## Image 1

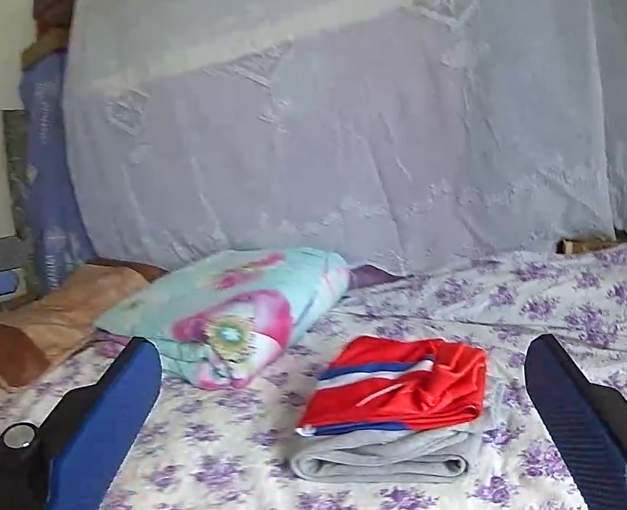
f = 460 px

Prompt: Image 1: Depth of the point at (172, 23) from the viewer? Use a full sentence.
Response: The point at (172, 23) sits 107.3 cm from the camera.

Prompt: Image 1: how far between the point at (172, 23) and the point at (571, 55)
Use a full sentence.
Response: The point at (172, 23) and the point at (571, 55) are 97.8 cm apart.

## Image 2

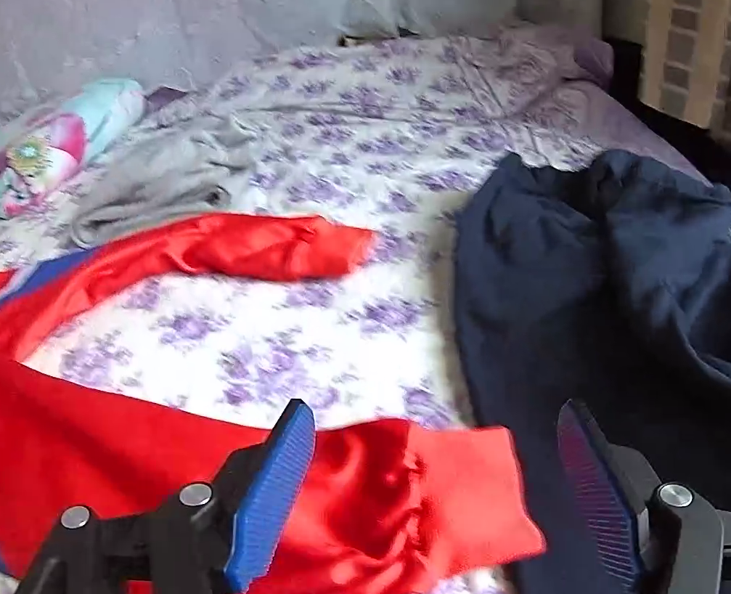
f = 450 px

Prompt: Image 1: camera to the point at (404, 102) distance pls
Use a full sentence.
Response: The distance from the camera to the point at (404, 102) is 87.5 cm.

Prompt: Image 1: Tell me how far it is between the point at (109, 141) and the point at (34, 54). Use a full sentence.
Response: The point at (109, 141) and the point at (34, 54) sit about 88.0 cm from each other.

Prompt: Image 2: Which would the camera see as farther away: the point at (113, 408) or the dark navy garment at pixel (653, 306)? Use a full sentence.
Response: Of the point at (113, 408) and the dark navy garment at pixel (653, 306), the one sitting further away is the point at (113, 408).

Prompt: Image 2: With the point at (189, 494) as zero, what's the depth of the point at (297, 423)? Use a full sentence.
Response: The difference in camera distance, the point at (297, 423) minus the point at (189, 494), is 3.1 cm.

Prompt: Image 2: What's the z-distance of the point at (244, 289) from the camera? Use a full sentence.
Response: The camera is separated from the point at (244, 289) by 37.4 cm.

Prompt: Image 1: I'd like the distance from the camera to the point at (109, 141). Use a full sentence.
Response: The camera is separated from the point at (109, 141) by 123.1 cm.

